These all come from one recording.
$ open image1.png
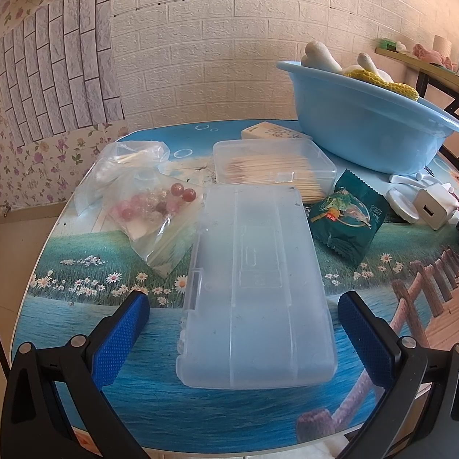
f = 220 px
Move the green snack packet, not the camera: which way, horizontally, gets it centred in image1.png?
Left
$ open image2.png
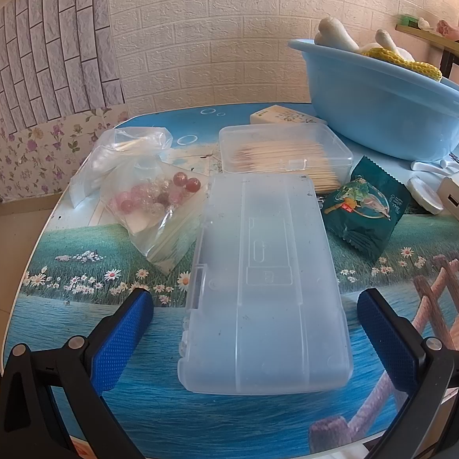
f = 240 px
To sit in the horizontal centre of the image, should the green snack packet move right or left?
Left
